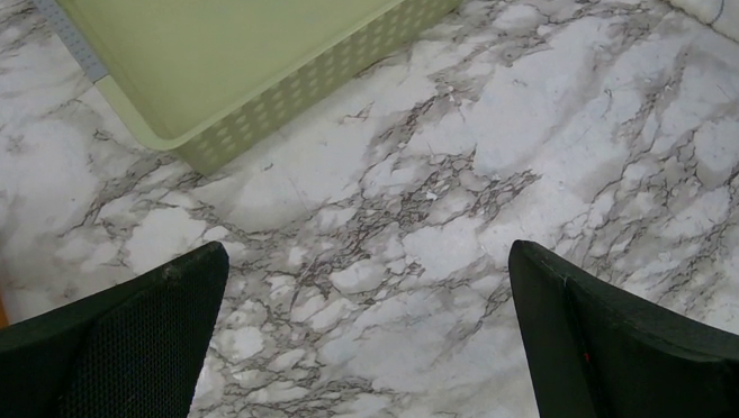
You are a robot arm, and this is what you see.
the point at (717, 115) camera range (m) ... 0.409
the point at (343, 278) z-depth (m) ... 0.361
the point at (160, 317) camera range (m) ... 0.108
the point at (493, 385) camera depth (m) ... 0.348
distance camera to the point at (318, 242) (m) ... 0.366
